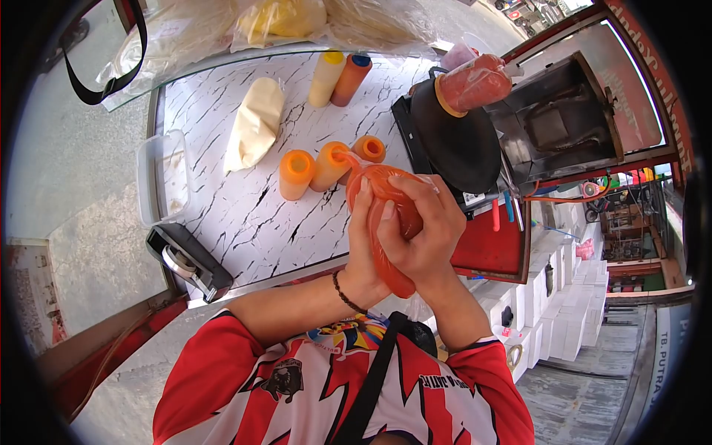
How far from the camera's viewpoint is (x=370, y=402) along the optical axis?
19.8 cm

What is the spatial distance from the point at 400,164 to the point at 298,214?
31.3 cm

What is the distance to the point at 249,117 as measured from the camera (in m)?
0.431

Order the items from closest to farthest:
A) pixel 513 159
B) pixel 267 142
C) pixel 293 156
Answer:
pixel 293 156 → pixel 267 142 → pixel 513 159

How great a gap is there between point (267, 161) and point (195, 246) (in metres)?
0.263

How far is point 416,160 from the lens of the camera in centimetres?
58.6

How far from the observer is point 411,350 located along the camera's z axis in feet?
0.999

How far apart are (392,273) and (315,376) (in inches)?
5.81

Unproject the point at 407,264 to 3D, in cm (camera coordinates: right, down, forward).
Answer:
(5.2, 3.9, 21.7)

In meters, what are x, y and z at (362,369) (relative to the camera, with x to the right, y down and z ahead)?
(0.012, 0.195, 0.263)

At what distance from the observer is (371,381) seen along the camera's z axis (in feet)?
0.775

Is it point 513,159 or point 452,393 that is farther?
point 513,159

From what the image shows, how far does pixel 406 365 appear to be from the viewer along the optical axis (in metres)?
0.258

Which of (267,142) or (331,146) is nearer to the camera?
(331,146)

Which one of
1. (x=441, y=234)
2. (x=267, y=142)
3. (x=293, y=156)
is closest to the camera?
(x=441, y=234)

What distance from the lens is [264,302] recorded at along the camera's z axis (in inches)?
11.27

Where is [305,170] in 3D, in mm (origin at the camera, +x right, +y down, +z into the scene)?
(-76, -86, 343)

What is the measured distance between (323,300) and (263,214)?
0.302 metres

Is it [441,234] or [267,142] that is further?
[267,142]

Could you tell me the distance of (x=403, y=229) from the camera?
0.220m

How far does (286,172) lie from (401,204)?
20.0cm

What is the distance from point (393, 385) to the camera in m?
0.222

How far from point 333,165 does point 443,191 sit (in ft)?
0.679
